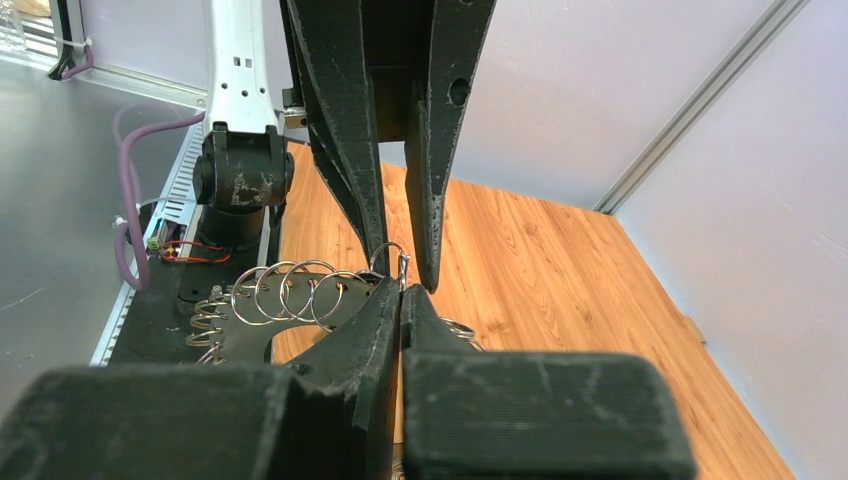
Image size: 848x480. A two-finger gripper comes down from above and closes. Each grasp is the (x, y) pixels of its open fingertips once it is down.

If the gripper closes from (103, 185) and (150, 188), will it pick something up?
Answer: Yes

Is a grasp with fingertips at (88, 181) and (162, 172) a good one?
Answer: Yes

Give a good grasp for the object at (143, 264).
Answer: [[104, 181], [149, 179]]

